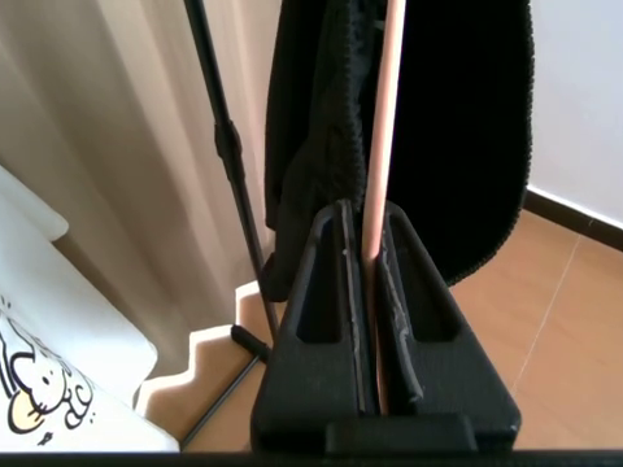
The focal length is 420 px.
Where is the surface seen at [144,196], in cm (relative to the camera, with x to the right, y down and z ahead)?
(-32.6, -7.3, 83.0)

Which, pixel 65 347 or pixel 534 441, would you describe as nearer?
pixel 65 347

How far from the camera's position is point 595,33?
105.4cm

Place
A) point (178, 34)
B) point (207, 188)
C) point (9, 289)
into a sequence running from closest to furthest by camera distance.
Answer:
point (9, 289), point (178, 34), point (207, 188)

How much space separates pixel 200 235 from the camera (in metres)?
1.009

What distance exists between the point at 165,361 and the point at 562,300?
119.6 centimetres

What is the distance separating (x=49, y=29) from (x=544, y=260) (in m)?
1.450

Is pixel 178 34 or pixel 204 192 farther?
pixel 204 192

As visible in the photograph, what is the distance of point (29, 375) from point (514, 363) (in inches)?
45.48

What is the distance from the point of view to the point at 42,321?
0.584m

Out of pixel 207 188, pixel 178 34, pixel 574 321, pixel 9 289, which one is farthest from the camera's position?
pixel 574 321

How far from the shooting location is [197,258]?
3.422ft

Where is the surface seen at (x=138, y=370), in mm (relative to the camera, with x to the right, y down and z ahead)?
(-345, 272, 844)

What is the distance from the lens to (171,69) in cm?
74.6

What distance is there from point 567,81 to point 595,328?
2.401ft

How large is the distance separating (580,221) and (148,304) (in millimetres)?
1385

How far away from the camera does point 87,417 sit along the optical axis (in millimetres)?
534

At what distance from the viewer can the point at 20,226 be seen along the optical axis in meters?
0.573

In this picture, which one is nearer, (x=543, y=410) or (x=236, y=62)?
(x=236, y=62)

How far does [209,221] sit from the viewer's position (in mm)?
1017

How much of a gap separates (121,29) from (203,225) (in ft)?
1.544

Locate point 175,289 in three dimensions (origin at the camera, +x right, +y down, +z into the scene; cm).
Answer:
(-34.0, 14.0, 106.4)

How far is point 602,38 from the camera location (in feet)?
3.446
